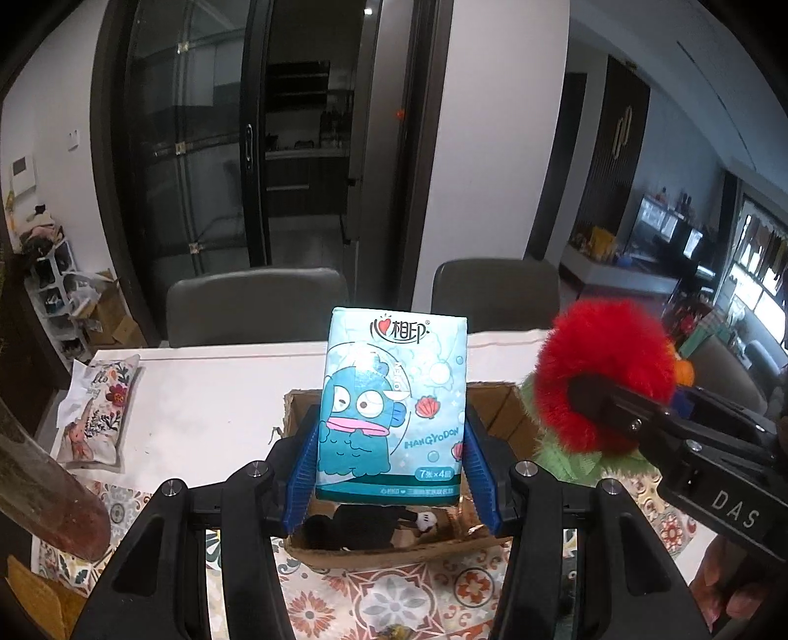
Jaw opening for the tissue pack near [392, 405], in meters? Roughly 0.049 meters.
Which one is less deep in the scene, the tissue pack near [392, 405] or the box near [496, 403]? The tissue pack is in front.
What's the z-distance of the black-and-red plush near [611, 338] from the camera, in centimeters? Roughly 10.3 centimeters.
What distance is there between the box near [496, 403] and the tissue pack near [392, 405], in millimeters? About 251 millimeters, straight-line.
